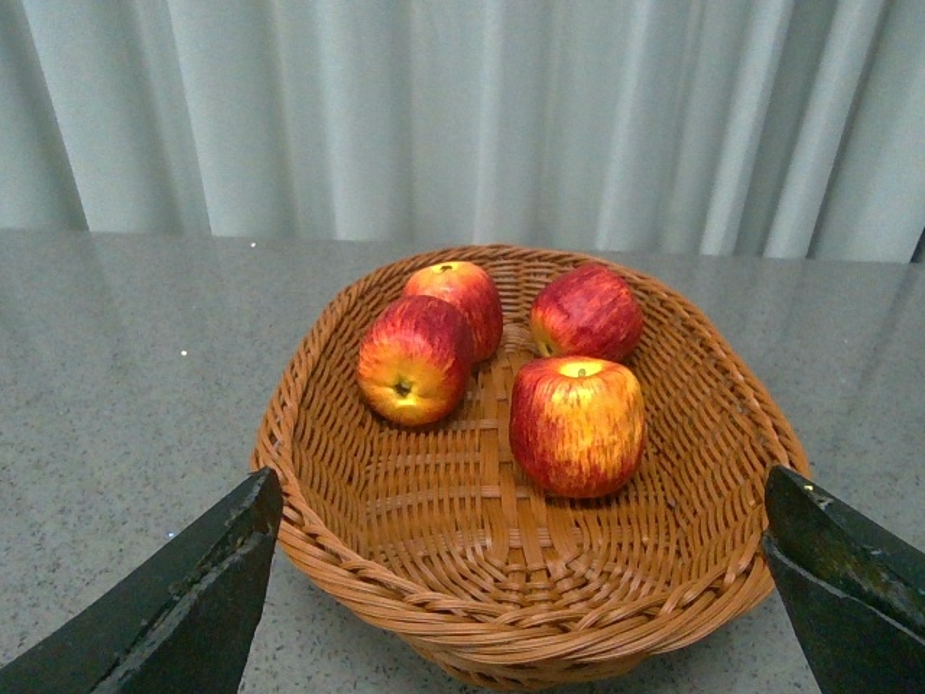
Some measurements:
Quick one: lateral offset from the jaws to the apple basket located at (349, 555) in millimeters?
46 millimeters left
Looking down the gripper's axis, how far ahead of the tips is the apple basket located at (349, 555) in millimeters?
roughly 53 millimeters
For the apple basket located at (349, 555), give the up-or-down offset from the gripper's boresight in the wrist image. (in millimeters)
81 millimeters down
